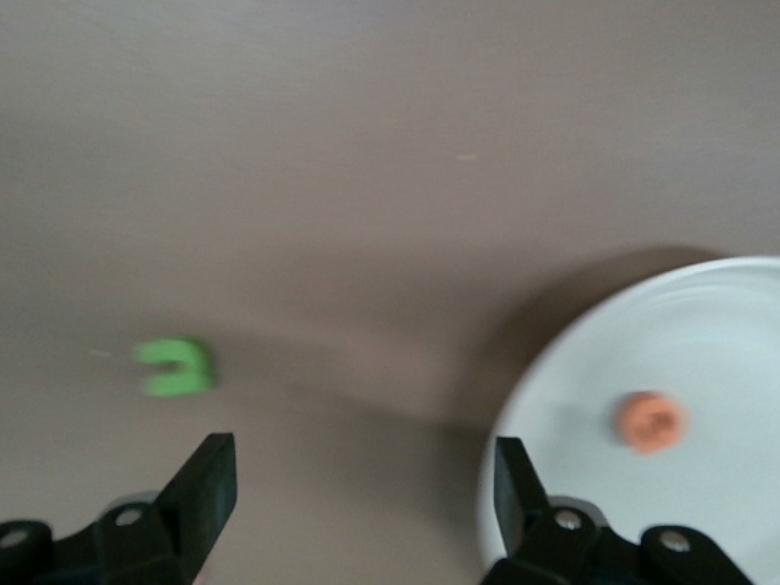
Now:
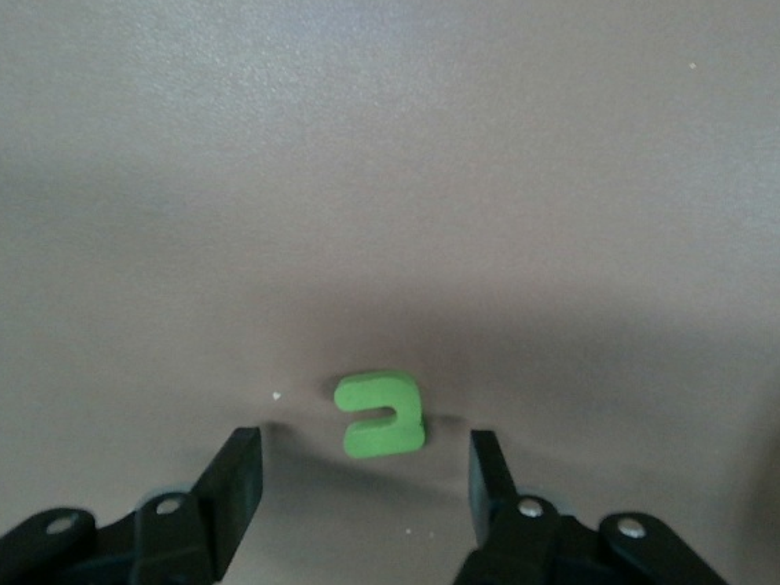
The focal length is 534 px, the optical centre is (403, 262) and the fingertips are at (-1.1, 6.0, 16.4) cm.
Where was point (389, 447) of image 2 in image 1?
[178, 389]
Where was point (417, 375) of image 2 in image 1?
[204, 338]
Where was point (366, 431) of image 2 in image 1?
[159, 378]
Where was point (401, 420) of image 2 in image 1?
[187, 371]
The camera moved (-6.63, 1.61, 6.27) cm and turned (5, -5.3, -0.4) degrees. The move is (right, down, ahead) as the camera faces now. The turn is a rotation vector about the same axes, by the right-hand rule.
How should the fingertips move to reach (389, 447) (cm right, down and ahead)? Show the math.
Same point in image 1: (178, 389)
Lens distortion: small
Corrected for the turn = (178, 389) rotated by (-5, 5.3, 0.4) degrees = (228, 433)
Parallax in x = 228 - 389 = -161 px
Pixels from centre = 228 - 403 = -175 px
Depth = (focal length × move right - pixels from centre × move ahead) / parallax = (534 × (-6.63) - (-175) × 6.27) / (-161) = (-3540.42 - (-1097.25)) / (-161) = -2443.17 / (-161) = 15.2 cm
Right of the camera = (x - centre x) × depth / focal length = (389 - 403) × 15.2 / 534 = -0.4 cm
Down from the camera = (y - centre y) × depth / focal length = (447 - 262) × 15.2 / 534 = 5.3 cm
From the fingertips = (right, down, depth) - fingertips = (-0.4, 5.3, 15.2) - (-1.1, 6.0, 16.4) = (0.7, -0.7, -1.2) cm
If I closed now, would that point be between the fingertips? yes
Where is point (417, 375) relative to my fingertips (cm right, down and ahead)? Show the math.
Same point in image 1: (204, 338)
Lens distortion: small
Corrected for the turn = (204, 338) rotated by (-5, 5.3, 0.4) degrees = (255, 382)
Parallax in x = 255 - 417 = -162 px
Pixels from centre = 255 - 403 = -148 px
Depth = (focal length × move right - pixels from centre × move ahead) / parallax = (534 × (-6.63) - (-148) × 6.27) / (-162) = (-3540.42 - (-927.96)) / (-162) = -2612.46 / (-162) = 16.1 cm
Right of the camera = (x - centre x) × depth / focal length = (417 - 403) × 16.1 / 534 = 0.4 cm
Down from the camera = (y - centre y) × depth / focal length = (375 - 262) × 16.1 / 534 = 3.4 cm
From the fingertips = (right, down, depth) - fingertips = (0.4, 3.4, 16.1) - (-1.1, 6.0, 16.4) = (1.5, -2.6, -0.3) cm
If I closed now, would that point be between the fingertips? no
